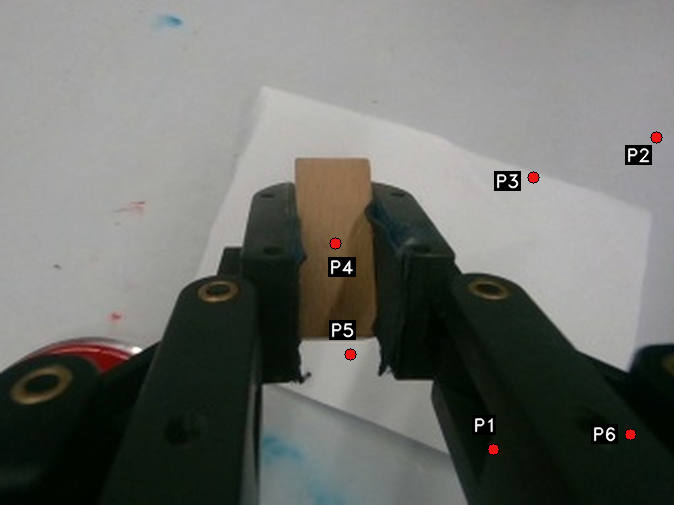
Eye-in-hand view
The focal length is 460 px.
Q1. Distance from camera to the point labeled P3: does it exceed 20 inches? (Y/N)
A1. N

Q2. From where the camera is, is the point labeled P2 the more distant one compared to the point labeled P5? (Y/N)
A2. Y

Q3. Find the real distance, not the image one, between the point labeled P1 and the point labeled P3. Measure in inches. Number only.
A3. 5.4

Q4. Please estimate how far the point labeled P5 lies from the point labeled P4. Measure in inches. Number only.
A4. 2.5

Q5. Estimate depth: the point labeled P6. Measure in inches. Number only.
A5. 2.1

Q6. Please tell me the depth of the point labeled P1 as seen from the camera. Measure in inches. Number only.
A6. 2.5

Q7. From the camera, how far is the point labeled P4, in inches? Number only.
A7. 4.0

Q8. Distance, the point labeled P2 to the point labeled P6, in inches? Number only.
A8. 6.8

